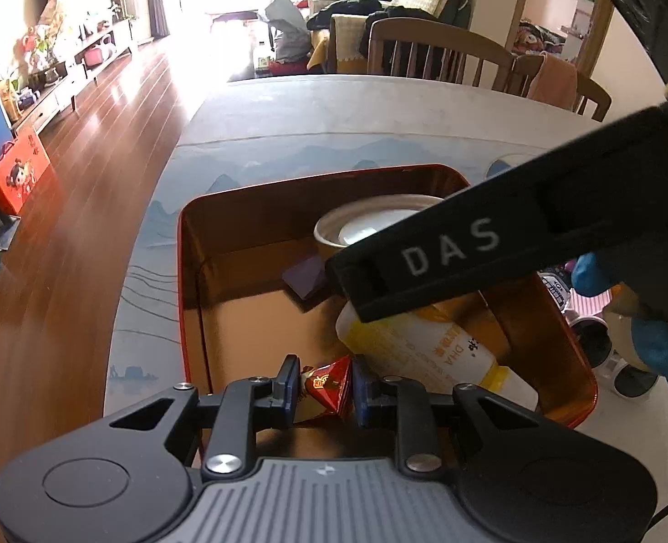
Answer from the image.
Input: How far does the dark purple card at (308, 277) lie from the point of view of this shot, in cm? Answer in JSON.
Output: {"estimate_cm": 21.0}
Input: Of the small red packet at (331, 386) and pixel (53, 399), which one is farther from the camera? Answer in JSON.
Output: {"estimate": "pixel (53, 399)"}
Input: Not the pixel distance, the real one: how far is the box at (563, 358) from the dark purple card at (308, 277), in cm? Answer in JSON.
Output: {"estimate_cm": 15.9}
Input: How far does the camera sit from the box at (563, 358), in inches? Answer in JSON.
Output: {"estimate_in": 5.9}
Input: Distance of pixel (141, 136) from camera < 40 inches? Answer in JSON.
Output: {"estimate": false}
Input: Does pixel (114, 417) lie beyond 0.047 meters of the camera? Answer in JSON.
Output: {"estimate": true}
